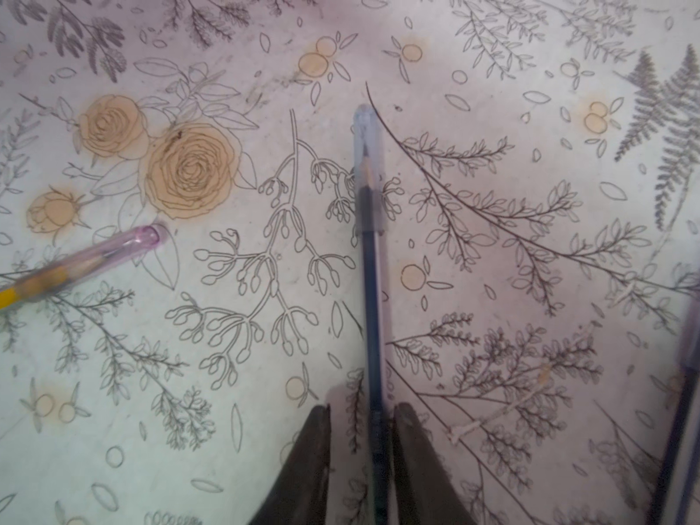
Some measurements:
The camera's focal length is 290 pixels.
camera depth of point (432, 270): 4 inches.
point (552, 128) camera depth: 4 inches.
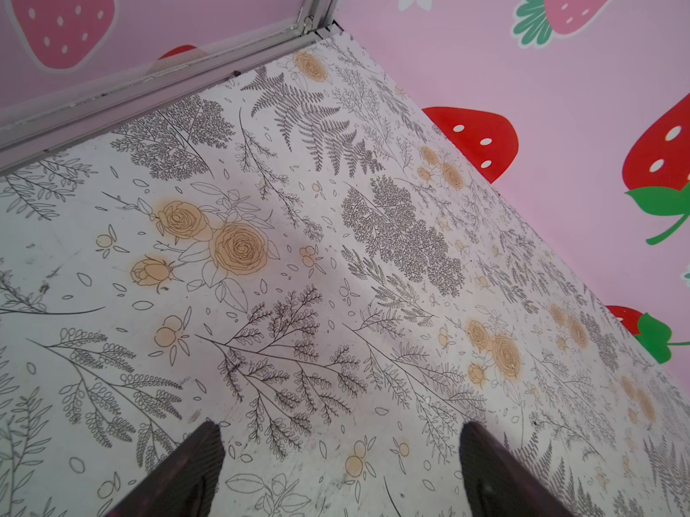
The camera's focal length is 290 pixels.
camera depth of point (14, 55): 7 inches.
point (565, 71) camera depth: 14 inches.
